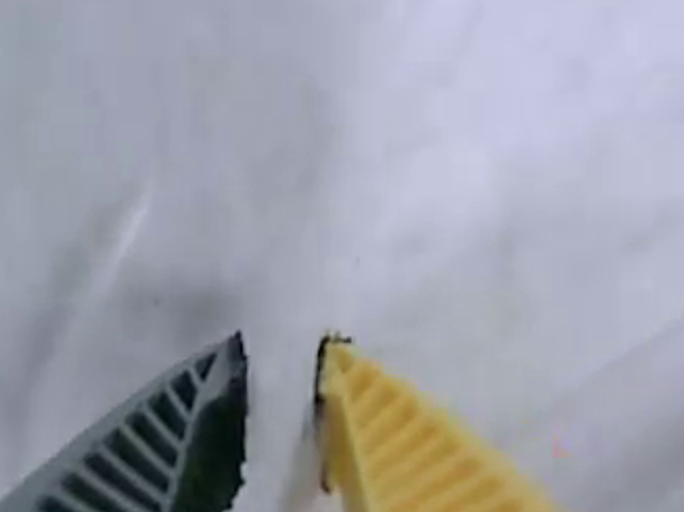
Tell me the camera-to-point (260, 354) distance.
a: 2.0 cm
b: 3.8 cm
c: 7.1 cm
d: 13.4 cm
d: 13.4 cm
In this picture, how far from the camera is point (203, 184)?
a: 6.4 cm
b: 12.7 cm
b: 12.7 cm
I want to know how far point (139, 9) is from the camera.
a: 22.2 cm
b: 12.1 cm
b: 12.1 cm
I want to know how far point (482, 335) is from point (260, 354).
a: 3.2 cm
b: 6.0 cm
a: 3.2 cm
